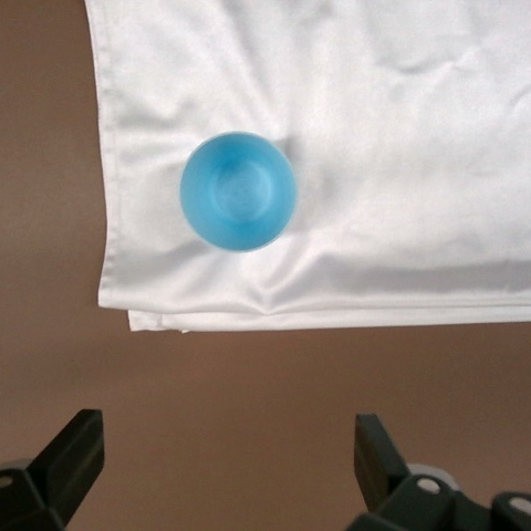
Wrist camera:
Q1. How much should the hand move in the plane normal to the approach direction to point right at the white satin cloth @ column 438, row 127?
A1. 157 mm to the right, then 161 mm up

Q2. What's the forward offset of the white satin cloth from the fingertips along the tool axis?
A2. ~196 mm

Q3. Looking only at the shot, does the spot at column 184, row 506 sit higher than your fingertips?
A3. no

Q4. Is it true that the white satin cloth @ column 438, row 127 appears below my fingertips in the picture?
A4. no

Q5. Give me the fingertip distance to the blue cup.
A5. ~228 mm

